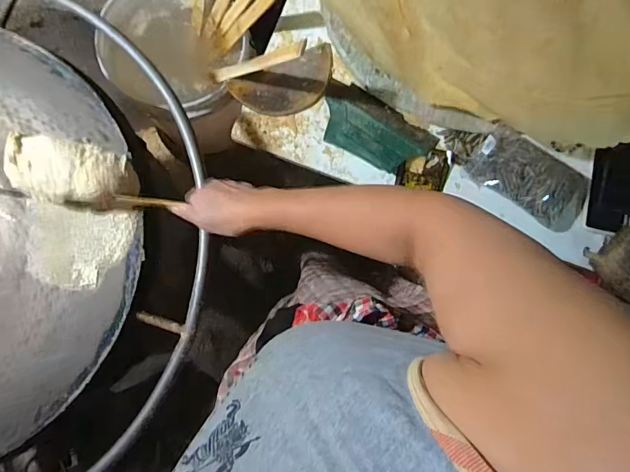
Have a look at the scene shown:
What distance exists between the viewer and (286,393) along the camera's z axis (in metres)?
0.283

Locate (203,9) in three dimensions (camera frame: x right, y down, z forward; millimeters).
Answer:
(-225, -458, 841)

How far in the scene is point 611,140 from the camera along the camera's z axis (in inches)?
28.98

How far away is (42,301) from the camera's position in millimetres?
562

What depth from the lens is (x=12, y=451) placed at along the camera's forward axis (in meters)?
0.540

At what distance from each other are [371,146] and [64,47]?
2.745 ft

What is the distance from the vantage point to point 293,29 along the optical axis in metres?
0.817

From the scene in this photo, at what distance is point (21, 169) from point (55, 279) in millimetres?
150

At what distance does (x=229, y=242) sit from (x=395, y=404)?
1.105 m

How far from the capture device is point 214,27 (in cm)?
86.1

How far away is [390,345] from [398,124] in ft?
1.922

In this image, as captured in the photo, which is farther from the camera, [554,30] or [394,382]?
[554,30]

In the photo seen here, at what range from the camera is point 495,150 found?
2.496 ft

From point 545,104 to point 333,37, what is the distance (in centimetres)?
40.5

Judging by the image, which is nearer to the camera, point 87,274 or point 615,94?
point 87,274

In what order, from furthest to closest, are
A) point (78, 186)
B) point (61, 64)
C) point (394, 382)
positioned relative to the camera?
point (61, 64) > point (78, 186) > point (394, 382)

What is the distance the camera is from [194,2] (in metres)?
0.841

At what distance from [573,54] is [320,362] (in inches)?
31.78

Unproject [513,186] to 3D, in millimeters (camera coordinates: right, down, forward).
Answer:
(355, -89, 743)

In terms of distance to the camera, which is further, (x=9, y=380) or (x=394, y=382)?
(x=9, y=380)

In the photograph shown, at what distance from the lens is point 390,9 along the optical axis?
778 mm

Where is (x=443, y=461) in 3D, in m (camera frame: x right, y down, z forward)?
(0.061, 0.107, 0.197)

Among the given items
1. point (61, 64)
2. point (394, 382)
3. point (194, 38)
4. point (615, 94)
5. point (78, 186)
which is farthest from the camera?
point (194, 38)
